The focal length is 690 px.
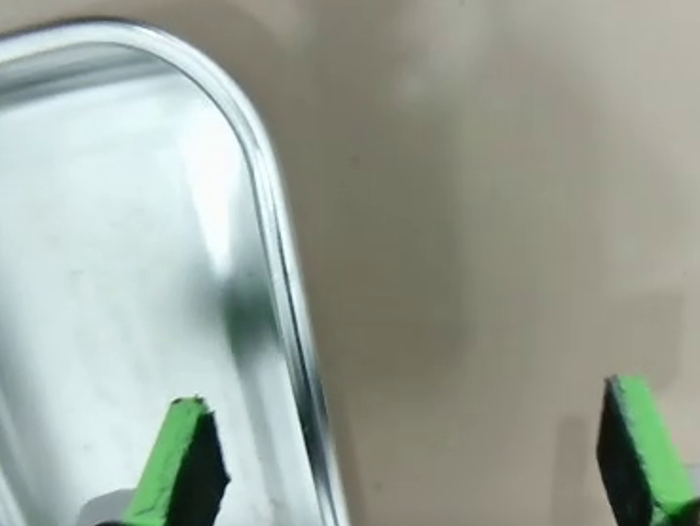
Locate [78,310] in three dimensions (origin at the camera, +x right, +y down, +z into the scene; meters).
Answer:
(-0.069, 0.012, 0.168)

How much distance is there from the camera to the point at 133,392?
175 mm

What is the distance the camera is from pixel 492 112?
151mm

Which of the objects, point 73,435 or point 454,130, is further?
point 73,435

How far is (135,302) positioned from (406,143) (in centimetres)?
7.7

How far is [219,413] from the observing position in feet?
0.57

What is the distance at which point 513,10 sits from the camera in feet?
0.47

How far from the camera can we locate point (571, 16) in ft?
0.47

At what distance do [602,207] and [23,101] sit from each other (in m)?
0.14

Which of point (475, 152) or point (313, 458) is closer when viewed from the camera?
point (475, 152)

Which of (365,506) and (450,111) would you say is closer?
(450,111)

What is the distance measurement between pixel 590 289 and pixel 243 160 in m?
0.09

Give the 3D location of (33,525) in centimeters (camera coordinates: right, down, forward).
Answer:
(-10.1, 8.3, 19.3)

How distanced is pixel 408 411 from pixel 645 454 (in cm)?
7.7

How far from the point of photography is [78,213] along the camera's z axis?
160 mm

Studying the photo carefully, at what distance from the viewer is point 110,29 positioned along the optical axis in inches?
5.75

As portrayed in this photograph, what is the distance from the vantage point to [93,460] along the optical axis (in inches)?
7.19

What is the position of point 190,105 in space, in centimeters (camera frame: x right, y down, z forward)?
(-3.6, -3.5, 15.1)

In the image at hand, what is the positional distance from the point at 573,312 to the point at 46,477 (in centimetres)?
15.6

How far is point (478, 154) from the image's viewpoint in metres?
0.15

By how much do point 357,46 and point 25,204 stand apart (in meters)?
0.09
